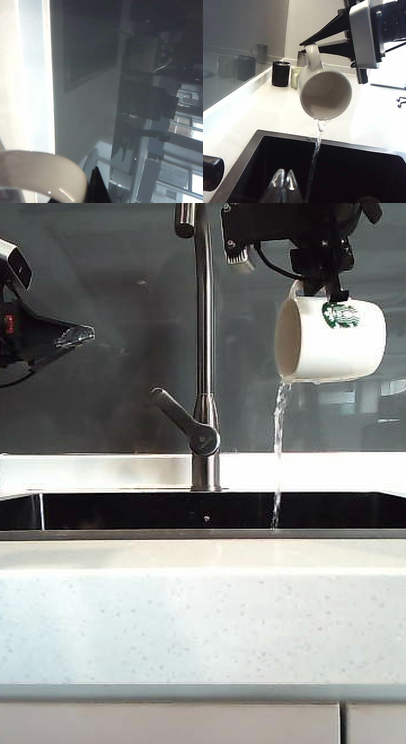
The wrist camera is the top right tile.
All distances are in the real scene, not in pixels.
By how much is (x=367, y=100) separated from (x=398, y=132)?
0.309 metres

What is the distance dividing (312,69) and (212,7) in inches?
12.08

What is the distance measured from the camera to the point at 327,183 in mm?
511

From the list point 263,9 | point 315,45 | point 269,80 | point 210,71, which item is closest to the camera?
point 315,45

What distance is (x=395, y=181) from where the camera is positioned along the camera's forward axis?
0.460 metres

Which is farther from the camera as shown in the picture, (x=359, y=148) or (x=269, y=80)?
(x=269, y=80)

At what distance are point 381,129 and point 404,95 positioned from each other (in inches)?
122.09

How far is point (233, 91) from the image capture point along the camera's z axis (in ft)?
2.060

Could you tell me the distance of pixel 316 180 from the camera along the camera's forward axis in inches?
20.16

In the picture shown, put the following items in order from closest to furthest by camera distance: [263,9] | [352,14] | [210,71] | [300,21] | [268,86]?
[352,14] → [210,71] → [263,9] → [268,86] → [300,21]

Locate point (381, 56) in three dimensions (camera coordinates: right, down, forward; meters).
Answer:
(0.099, -0.058, 0.249)

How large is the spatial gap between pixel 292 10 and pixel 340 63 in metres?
0.484

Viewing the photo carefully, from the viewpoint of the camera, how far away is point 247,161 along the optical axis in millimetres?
391

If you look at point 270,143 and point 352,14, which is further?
point 270,143

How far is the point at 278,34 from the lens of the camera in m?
1.141

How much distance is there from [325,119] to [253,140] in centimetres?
21.7

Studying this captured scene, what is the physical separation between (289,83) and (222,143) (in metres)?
0.579

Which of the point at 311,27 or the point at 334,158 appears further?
the point at 311,27

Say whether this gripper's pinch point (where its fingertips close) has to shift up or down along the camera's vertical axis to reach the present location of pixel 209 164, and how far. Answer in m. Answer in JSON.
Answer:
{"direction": "down", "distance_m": 0.038}

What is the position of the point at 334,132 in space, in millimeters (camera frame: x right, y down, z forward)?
(89, 93, 572)

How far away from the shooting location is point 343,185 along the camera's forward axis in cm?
50.7

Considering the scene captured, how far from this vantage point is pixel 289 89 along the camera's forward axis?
2.970 feet

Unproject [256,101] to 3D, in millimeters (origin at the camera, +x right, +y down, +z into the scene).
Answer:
(-183, 1, 726)

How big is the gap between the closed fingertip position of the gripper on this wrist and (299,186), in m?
0.468

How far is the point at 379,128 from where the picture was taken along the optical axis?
2.088 feet

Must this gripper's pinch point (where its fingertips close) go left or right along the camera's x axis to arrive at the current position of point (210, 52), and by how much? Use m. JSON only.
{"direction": "left", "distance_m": 0.218}

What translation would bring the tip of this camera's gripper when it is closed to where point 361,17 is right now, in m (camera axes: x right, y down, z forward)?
(0.079, -0.141, 0.142)
